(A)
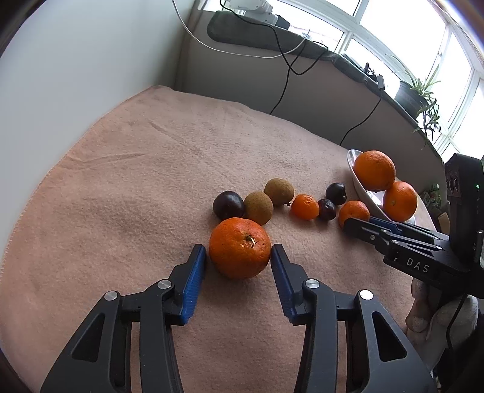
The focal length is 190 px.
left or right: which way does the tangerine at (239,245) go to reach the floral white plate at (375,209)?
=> Right.
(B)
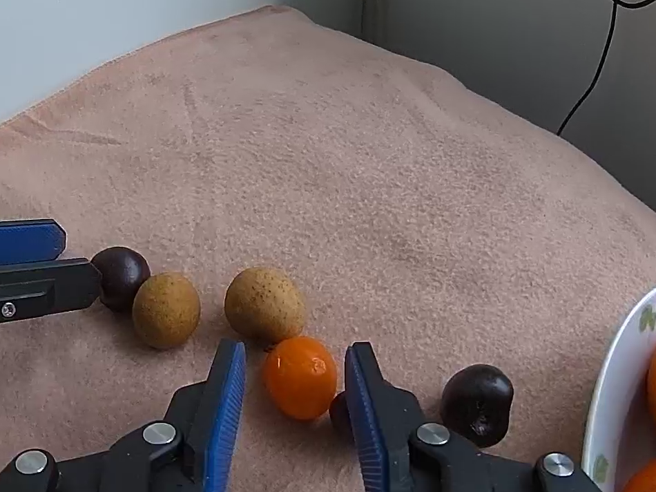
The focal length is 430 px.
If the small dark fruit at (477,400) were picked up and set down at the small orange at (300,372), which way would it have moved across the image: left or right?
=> Left.
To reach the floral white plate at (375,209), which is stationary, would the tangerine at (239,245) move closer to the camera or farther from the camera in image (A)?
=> Farther.
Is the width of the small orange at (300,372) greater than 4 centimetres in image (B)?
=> Nope.
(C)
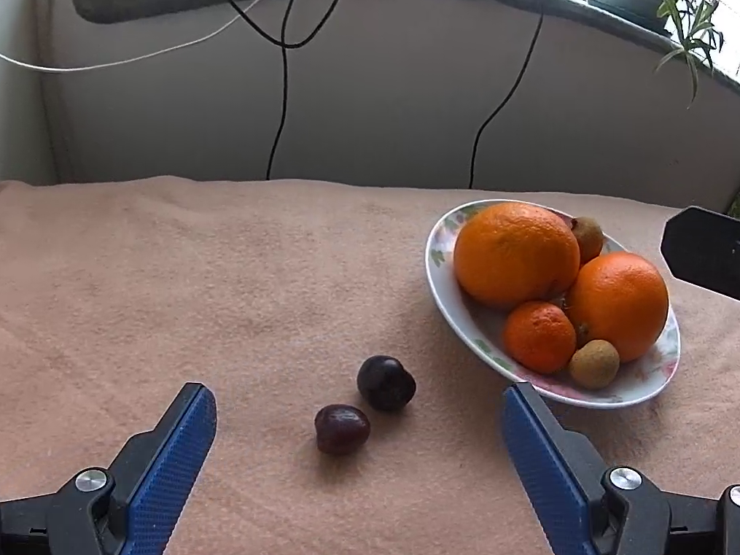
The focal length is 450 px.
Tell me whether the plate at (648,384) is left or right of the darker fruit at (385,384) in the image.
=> Right.
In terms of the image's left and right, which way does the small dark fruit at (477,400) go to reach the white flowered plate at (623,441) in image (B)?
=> Right.
